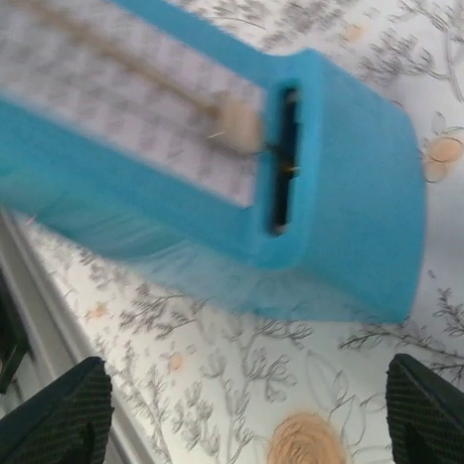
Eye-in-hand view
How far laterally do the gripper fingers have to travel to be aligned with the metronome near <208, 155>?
Left 0.5 inches.
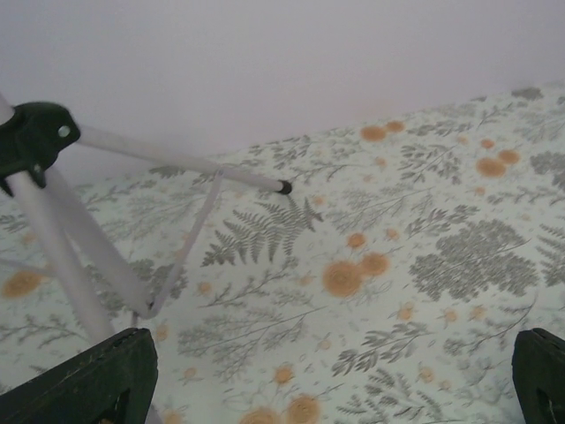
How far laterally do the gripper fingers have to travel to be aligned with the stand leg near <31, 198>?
Left 6.3 inches.
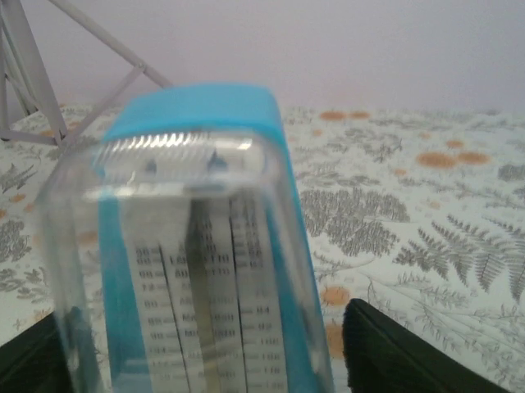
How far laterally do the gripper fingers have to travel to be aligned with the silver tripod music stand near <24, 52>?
Left 9.0 inches.
